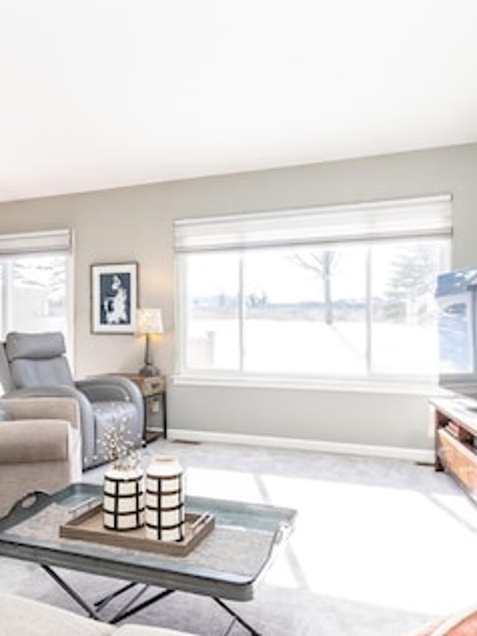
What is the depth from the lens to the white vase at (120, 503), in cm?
194.1
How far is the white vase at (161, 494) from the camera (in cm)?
190.7
